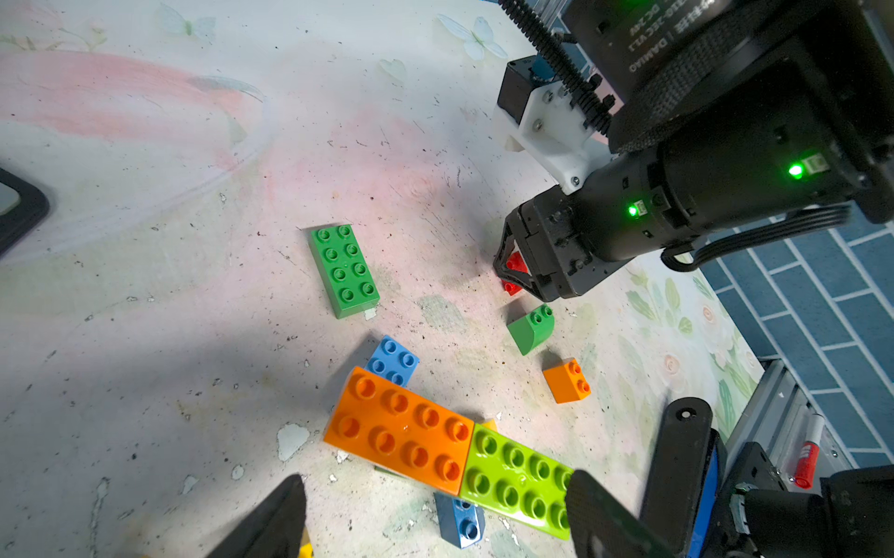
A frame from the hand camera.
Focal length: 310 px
Q: Which way should I jog the tool to line it up with the tall dark green lego brick @ (532, 328), left or right? Return JSON.
A: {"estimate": "right"}
Q: How far is the tall dark green lego brick @ (532, 328) from where the picture was taken in cm? Return JSON.
A: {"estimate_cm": 27.9}
